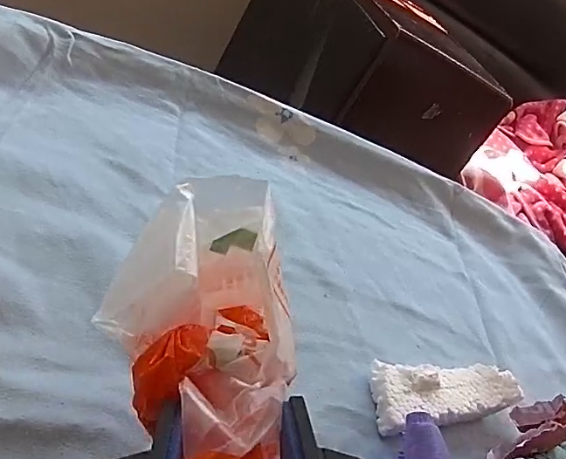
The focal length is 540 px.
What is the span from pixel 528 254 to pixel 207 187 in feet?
1.135

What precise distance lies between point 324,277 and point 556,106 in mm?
1049

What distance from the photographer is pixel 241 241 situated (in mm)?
141

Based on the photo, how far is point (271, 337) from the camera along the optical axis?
5.24 inches

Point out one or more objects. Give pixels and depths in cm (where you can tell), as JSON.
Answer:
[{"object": "clear plastic bag", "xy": [206, 300]}, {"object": "dark cabinet", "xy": [381, 65], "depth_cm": 55.6}, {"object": "red garment", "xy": [555, 178]}]

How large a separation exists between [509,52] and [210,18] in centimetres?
70.3

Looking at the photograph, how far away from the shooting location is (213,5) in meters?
1.188

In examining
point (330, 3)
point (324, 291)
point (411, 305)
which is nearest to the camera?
point (324, 291)

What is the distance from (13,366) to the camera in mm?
152

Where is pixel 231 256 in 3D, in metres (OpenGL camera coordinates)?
(-0.013, -0.007, -0.139)

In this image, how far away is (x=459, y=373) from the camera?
0.251 meters

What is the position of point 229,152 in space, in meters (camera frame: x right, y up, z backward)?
(-0.030, 0.045, -0.308)

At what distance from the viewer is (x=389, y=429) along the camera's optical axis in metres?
0.208

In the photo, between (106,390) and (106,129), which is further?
(106,129)

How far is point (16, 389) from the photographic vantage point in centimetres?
14.7

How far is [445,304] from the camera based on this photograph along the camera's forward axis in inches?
12.26

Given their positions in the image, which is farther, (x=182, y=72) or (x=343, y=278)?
(x=182, y=72)

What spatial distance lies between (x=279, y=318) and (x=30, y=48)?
23.1cm
